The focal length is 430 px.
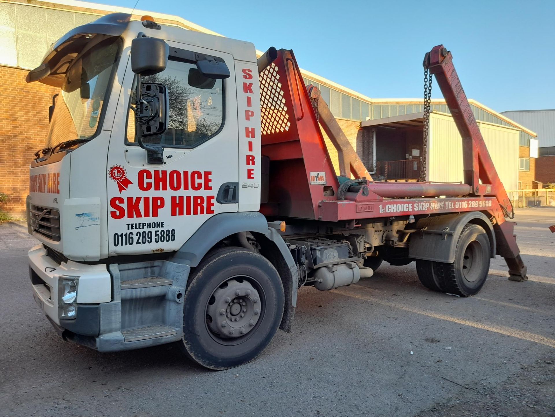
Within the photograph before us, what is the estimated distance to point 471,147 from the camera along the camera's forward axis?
6715 mm

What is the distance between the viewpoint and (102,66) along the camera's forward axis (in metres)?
3.38

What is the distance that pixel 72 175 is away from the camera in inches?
119

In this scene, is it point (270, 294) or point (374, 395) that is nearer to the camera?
point (374, 395)

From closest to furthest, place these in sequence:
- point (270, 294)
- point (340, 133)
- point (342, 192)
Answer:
point (270, 294) → point (342, 192) → point (340, 133)

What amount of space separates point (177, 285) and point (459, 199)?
178 inches

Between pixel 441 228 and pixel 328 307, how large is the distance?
1.98 metres

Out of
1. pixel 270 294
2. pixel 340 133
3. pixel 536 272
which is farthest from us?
pixel 536 272

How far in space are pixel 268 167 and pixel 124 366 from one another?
247 cm

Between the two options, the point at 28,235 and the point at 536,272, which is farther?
the point at 28,235

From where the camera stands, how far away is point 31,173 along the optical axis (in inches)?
158

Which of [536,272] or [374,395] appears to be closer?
[374,395]

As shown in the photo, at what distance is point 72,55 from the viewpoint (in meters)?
3.63

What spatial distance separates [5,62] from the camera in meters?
14.1

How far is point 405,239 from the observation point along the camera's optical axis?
20.3 ft

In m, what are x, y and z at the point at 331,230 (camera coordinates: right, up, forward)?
(0.67, -0.27, 5.28)

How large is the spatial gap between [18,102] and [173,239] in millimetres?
13965

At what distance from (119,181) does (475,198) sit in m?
5.34

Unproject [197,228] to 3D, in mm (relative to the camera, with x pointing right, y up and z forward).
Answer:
(-670, -166, 3576)

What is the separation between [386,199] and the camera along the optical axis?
5.24m

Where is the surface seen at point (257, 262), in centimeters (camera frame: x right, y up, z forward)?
(-17, -48, 378)

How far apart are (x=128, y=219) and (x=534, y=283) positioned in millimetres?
6750

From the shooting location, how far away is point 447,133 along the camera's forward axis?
2505 centimetres
